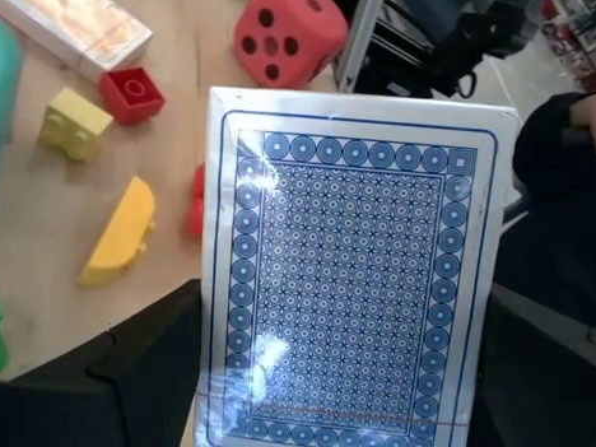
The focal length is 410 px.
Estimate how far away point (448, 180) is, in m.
0.09
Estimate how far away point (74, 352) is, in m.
0.07
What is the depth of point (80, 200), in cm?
25.7
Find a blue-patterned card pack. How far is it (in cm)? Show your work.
Location: (347, 255)
Edge pixels: (204, 267), (491, 280)
Apparent size = √((491 - 204)² + (280 - 267)²) = 287 px
Physical size ≈ 6.4 cm
Depth = focal length · physical size / apparent size = 410 · 6.4 / 287 = 9.1 cm
